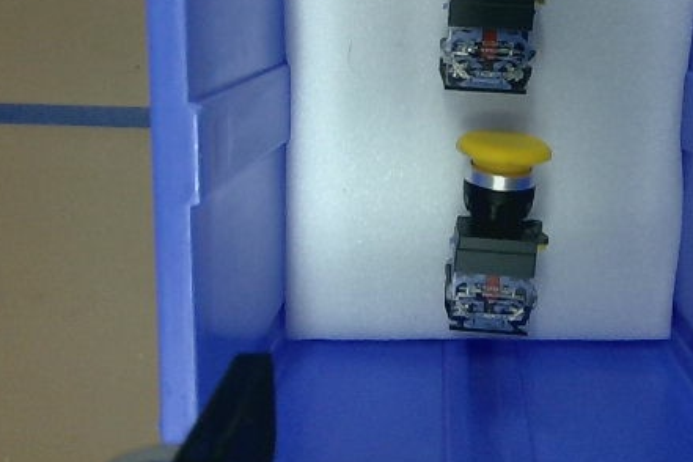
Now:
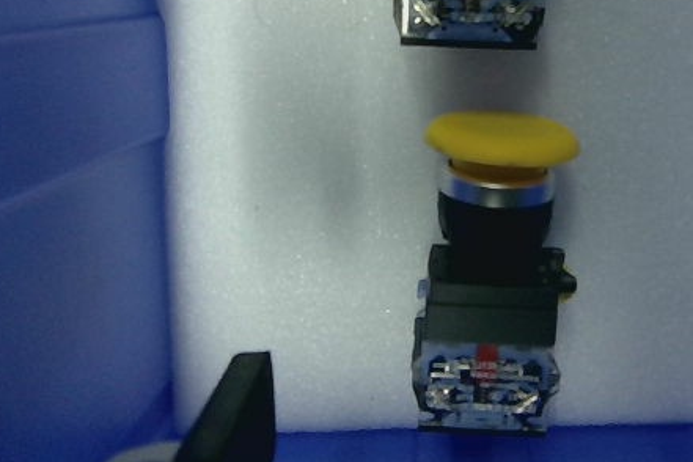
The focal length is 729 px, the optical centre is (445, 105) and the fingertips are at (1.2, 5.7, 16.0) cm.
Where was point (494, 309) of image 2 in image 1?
[497, 254]
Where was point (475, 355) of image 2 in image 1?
[485, 282]
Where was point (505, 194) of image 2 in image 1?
[505, 182]
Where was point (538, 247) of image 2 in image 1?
[525, 217]
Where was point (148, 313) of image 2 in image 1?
[273, 258]
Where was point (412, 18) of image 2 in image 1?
[451, 73]
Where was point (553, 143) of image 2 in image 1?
[536, 151]
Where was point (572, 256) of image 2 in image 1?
[548, 225]
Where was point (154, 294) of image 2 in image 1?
[279, 245]
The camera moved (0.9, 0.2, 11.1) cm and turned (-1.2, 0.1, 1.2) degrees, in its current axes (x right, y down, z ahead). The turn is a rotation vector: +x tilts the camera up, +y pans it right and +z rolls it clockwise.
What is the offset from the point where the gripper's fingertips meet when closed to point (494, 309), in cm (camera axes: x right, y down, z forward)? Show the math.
Match in image 1: (497, 254)
Lens distortion: small
Corrected for the turn = (497, 254) rotated by (1.2, -0.1, -1.2) degrees = (498, 237)
Parallax in y = 237 - 309 = -72 px
Pixels from centre = 237 - 105 = 132 px
Depth = (focal length * move down - pixels from centre * move ahead) / parallax = (729 * 0.2 - 132 * 11.1) / (-72) = (145.8 - 1465.2) / (-72) = -1319.4 / (-72) = 18.3 cm
Right of the camera = (x - centre x) * depth / focal length = (494 - 445) * 18.3 / 729 = 1.2 cm
Down from the camera = (y - centre y) * depth / focal length = (309 - 105) * 18.3 / 729 = 5.1 cm
Offset = (right, down, depth) - fingertips = (1.2, 5.1, 18.3) - (1.2, 5.7, 16.0) = (0.0, -0.6, 2.3) cm
Between the fingers? no
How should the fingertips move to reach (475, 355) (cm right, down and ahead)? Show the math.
Match in image 1: (485, 282)
Lens distortion: small
Corrected for the turn = (485, 282) rotated by (1.2, -0.1, -1.2) degrees = (487, 265)
Parallax in y = 265 - 355 = -90 px
Pixels from centre = 265 - 105 = 160 px
Depth = (focal length * move down - pixels from centre * move ahead) / parallax = (729 * 0.2 - 160 * 11.1) / (-90) = (145.8 - 1776) / (-90) = -1630.2 / (-90) = 18.1 cm
Right of the camera = (x - centre x) * depth / focal length = (475 - 445) * 18.1 / 729 = 0.7 cm
Down from the camera = (y - centre y) * depth / focal length = (355 - 105) * 18.1 / 729 = 6.2 cm
Offset = (right, down, depth) - fingertips = (0.7, 6.2, 18.1) - (1.2, 5.7, 16.0) = (-0.5, 0.5, 2.1) cm
Between the fingers? no
